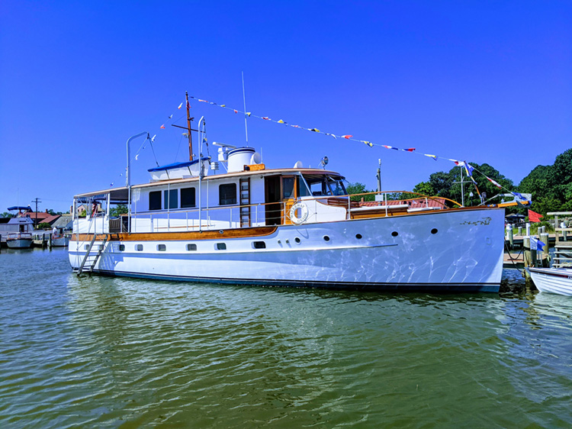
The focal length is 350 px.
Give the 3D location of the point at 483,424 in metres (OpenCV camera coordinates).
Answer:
(1.99, 2.11, 3.51)

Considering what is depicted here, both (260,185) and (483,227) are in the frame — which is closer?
(483,227)

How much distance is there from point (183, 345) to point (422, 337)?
4.06m

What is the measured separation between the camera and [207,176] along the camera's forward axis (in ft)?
38.6

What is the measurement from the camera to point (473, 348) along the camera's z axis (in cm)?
545

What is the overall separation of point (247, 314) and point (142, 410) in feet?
12.7

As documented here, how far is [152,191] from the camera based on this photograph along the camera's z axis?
1323 centimetres

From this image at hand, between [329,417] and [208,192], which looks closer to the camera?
[329,417]

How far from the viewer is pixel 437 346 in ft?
18.3

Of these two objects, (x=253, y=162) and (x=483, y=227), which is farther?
(x=253, y=162)

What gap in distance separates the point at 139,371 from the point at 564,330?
7.19m

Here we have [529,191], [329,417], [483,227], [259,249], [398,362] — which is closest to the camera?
[329,417]

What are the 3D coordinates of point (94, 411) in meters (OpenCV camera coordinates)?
(-2.14, 2.20, 3.89)

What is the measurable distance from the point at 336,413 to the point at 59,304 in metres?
8.45

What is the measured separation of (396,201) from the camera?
10367 mm

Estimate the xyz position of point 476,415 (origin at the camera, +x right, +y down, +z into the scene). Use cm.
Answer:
(200, 211, 365)

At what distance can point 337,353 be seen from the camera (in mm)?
5367

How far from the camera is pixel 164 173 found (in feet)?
45.0

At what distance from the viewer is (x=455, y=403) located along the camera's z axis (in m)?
3.90

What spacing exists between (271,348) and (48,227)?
73.8 m

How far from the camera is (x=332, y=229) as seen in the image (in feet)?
30.9

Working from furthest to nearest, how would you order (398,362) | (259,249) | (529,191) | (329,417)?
(529,191) > (259,249) > (398,362) > (329,417)

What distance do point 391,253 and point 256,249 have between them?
3891 mm
